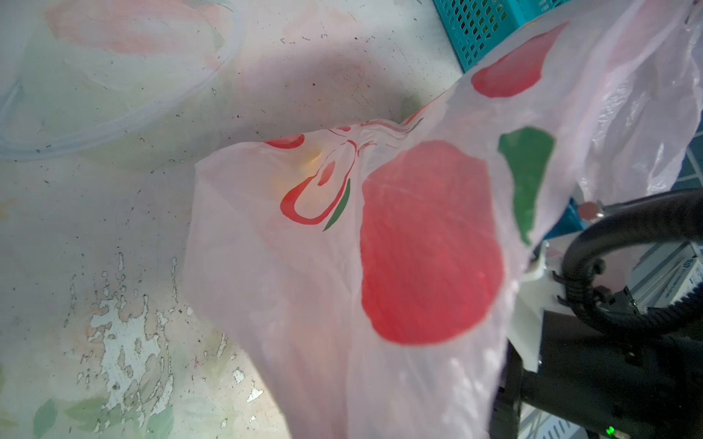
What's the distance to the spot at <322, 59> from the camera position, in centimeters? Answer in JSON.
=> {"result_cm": 32.0}
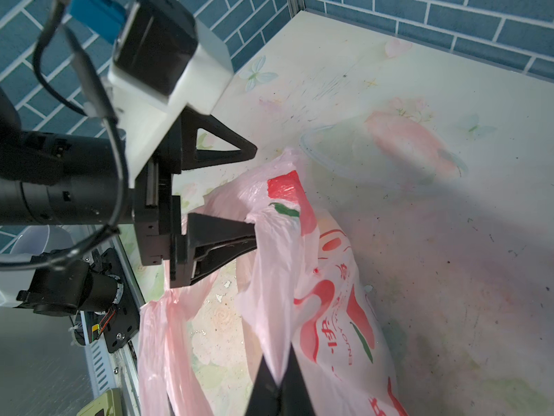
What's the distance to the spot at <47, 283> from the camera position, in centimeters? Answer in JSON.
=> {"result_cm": 33.6}
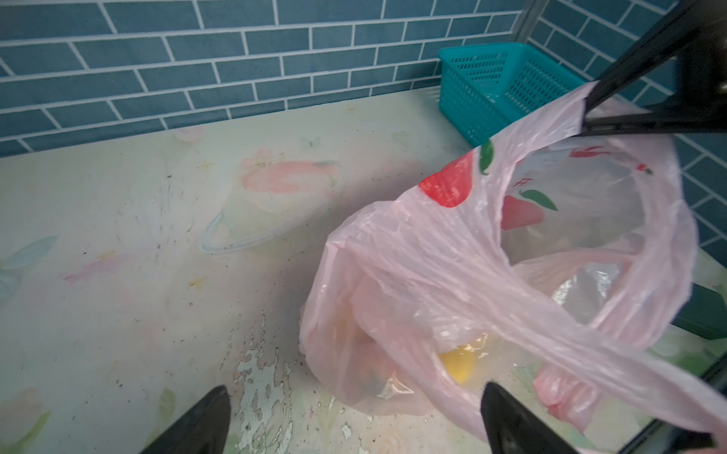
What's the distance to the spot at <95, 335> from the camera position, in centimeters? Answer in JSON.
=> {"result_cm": 30.6}
